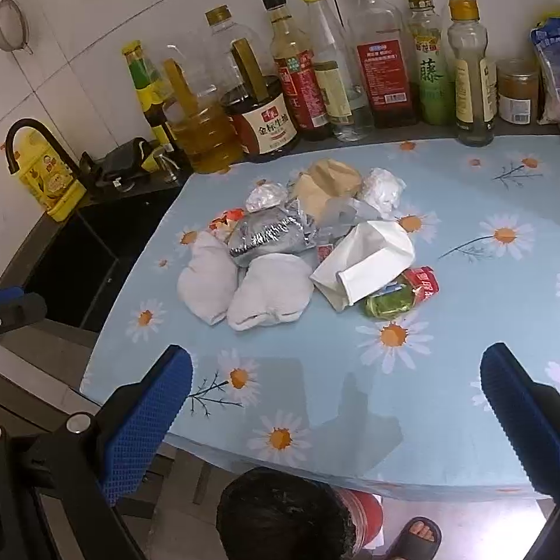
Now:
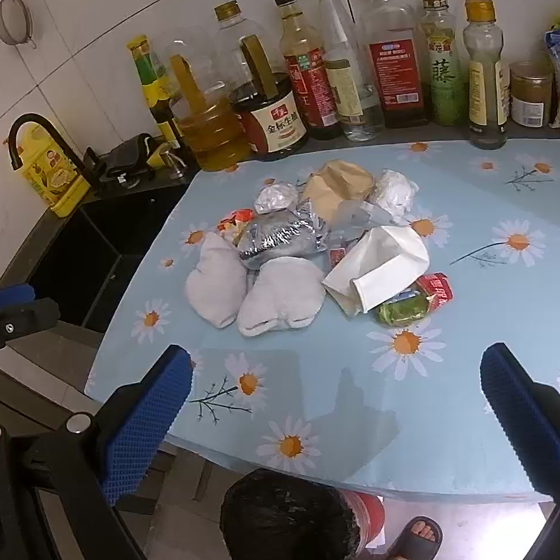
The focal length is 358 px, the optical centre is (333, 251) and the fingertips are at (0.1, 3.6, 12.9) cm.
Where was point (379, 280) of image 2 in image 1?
[363, 273]
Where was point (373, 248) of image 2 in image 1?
[359, 242]
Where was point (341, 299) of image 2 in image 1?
[330, 294]
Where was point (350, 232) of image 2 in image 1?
[339, 229]
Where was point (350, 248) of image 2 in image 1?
[337, 244]
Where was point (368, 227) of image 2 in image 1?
[355, 223]
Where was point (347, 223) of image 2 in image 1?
[335, 220]
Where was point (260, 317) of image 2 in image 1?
[249, 312]
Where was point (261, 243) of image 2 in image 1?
[250, 240]
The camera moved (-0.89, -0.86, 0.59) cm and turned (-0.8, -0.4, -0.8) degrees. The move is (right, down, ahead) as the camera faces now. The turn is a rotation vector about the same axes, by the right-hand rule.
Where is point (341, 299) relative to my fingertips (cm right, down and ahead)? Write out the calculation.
In image 1: (330, 294)
Lens distortion: small
Corrected for the turn = (330, 294) rotated by (0.8, 0.4, 0.8) degrees = (332, 289)
Parallax in y = 289 - 299 = -10 px
Pixels from centre = 289 - 251 = 38 px
Depth = (focal length * move down - pixels from centre * move ahead) / parallax = (358 * (-0.86) - 38 * 0.59) / (-10) = (-307.88 - 22.42) / (-10) = -330.3 / (-10) = 33.0 cm
Right of the camera = (x - centre x) * depth / focal length = (341 - 333) * 33.0 / 358 = 0.7 cm
Down from the camera = (y - centre y) * depth / focal length = (299 - 251) * 33.0 / 358 = 4.4 cm
Offset = (right, down, depth) - fingertips = (0.7, 4.4, 33.0) - (0.1, 3.6, 12.9) = (0.6, 0.8, 20.1) cm
Would closing now pinch that exact spot? no
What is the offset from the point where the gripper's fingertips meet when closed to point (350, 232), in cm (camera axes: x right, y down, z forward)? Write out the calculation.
In image 1: (339, 229)
Lens distortion: small
Corrected for the turn = (339, 229) rotated by (0.8, 0.4, 0.8) degrees = (342, 224)
Parallax in x = 342 - 350 = -8 px, too small to triangulate
Depth by eye: about 34.9 cm
Right of the camera = (x - centre x) * depth / focal length = (350 - 333) * 34.9 / 358 = 1.7 cm
Down from the camera = (y - centre y) * depth / focal length = (232 - 251) * 34.9 / 358 = -1.9 cm
Offset = (right, down, depth) - fingertips = (1.7, -1.9, 34.9) - (0.1, 3.6, 12.9) = (1.6, -5.5, 22.0) cm
Would closing now pinch that exact spot? no
